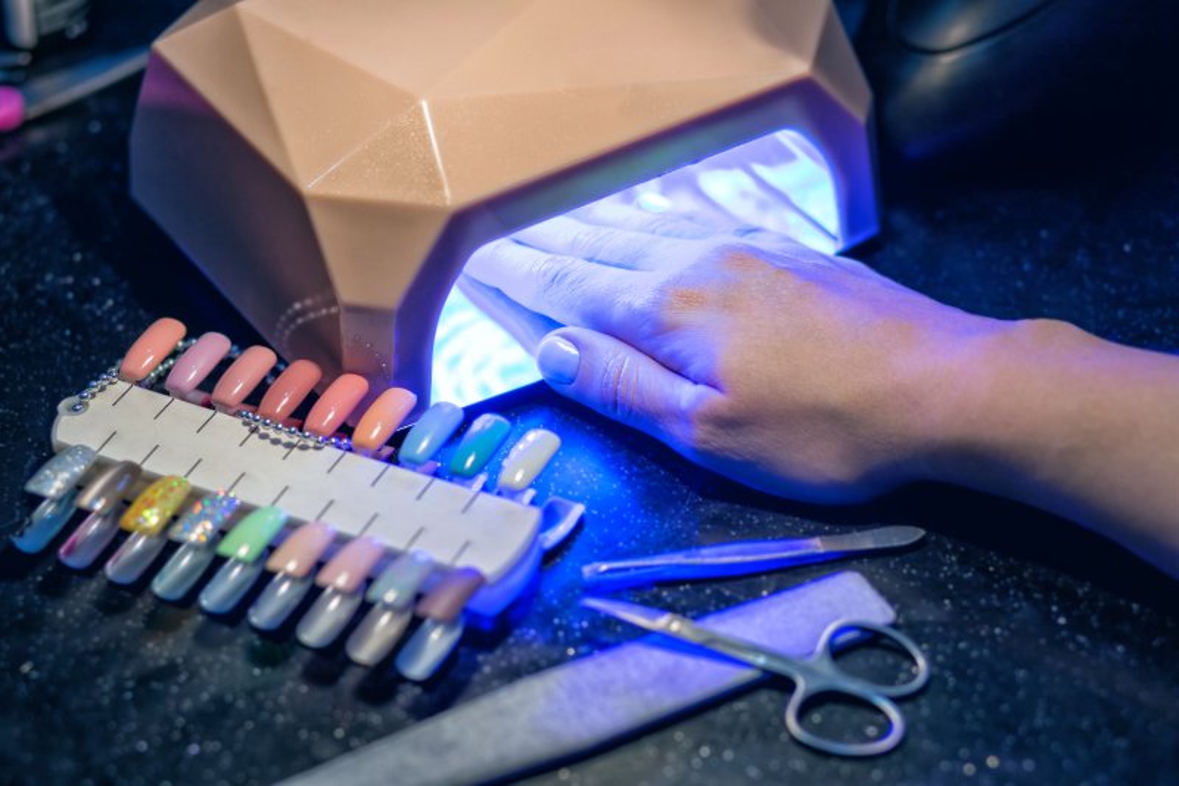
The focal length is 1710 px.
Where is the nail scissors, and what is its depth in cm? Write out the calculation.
Pixel: (799, 671)
Edge pixels: (584, 600), (920, 689)
Size in pixels = √((920 − 584)² + (689 − 600)²) = 348 px
Real size ≈ 9.1 cm
Depth = focal length × real size ÷ size in pixels = 1710 × 9.1 ÷ 348 = 44.7 cm
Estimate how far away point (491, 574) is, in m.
0.457
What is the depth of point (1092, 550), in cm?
49.0
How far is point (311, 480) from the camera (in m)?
0.485
